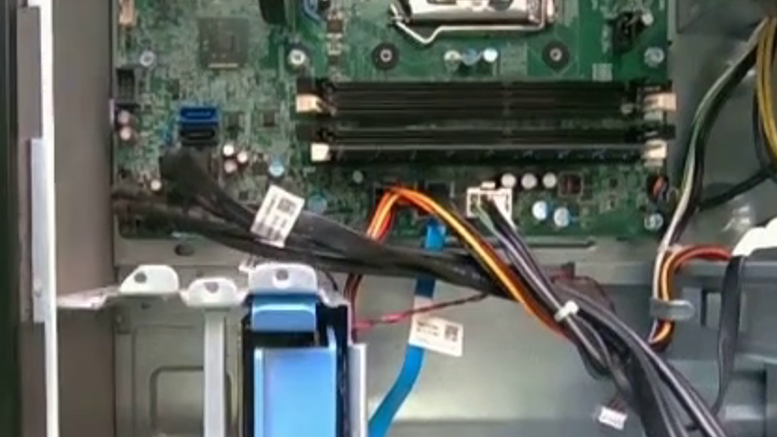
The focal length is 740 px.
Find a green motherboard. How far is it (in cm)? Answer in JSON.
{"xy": [197, 47], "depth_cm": 32.6}
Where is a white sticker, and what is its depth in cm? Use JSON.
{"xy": [279, 211], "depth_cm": 25.6}
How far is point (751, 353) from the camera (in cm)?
26.6
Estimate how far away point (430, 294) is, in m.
0.29
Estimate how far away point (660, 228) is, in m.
0.33
